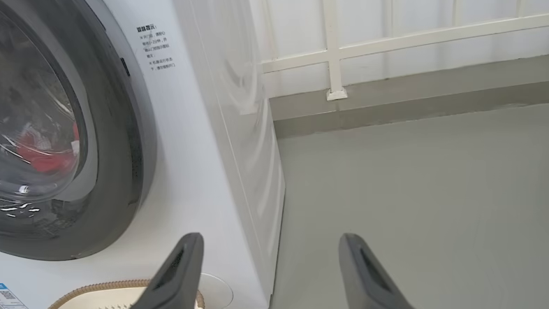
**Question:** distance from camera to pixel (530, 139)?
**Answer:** around 947 mm

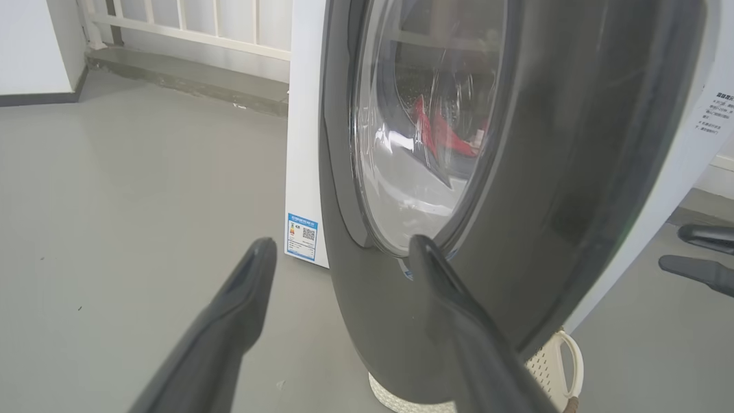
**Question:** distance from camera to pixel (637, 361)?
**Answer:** around 695 mm

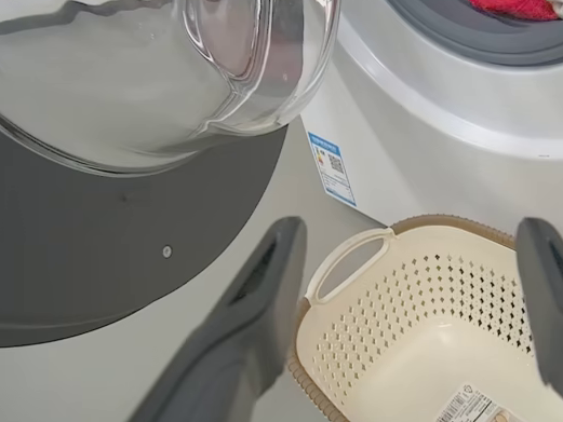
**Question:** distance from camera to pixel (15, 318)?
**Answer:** around 278 mm

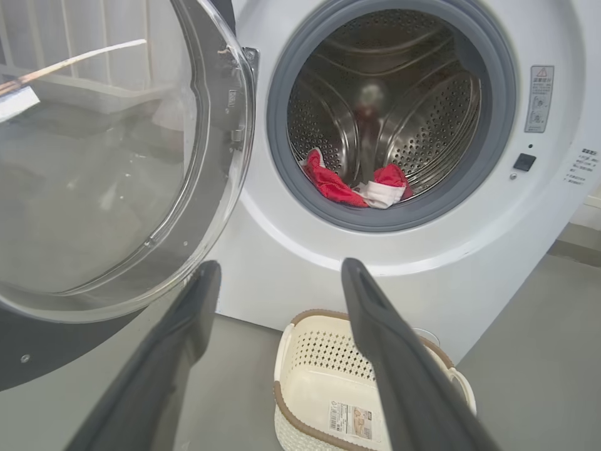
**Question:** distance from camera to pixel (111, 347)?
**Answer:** around 573 mm

